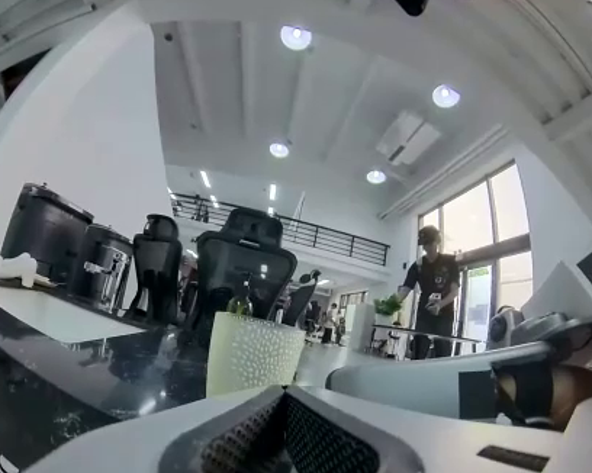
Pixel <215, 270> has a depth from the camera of 1.1 metres.
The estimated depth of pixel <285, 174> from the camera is 6.7 metres.
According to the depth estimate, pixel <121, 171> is 2.2 metres from the camera.
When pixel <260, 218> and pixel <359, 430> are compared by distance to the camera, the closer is pixel <359, 430>.
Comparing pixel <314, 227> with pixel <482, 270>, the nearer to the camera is pixel <482, 270>.
